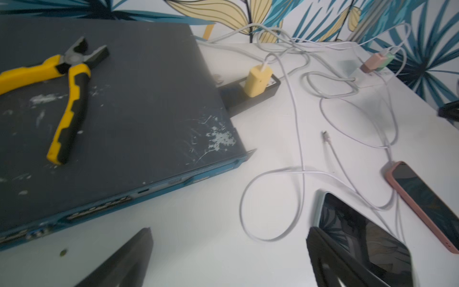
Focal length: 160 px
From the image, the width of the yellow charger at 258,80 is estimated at 0.043 m.
